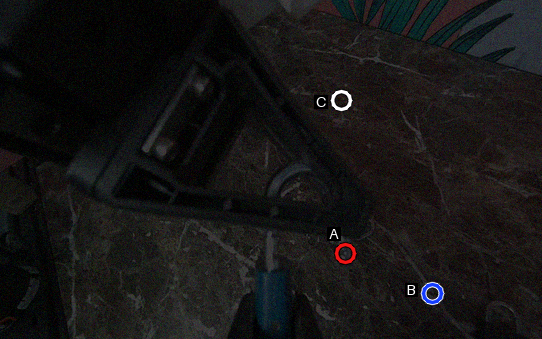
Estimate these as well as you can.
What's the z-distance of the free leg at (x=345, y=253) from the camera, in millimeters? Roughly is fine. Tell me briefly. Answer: About 76 mm.
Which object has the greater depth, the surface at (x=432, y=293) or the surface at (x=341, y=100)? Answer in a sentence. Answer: My answer is the surface at (x=341, y=100).
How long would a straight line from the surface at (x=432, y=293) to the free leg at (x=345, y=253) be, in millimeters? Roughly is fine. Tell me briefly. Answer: Approximately 224 mm.
